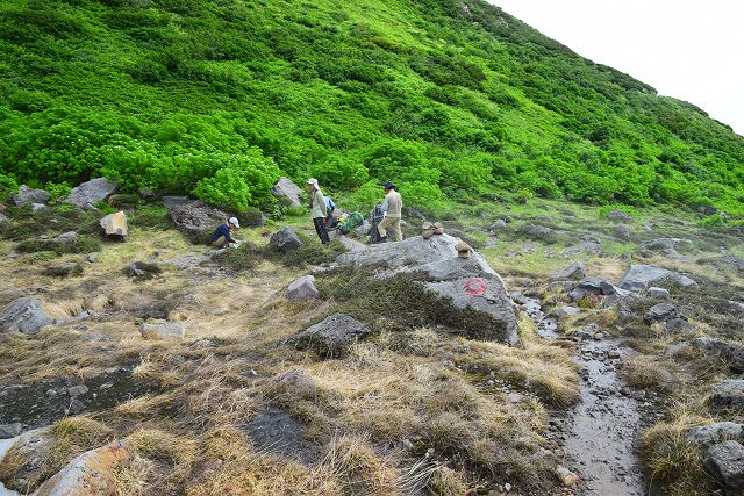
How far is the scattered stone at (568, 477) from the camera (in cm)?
405.5
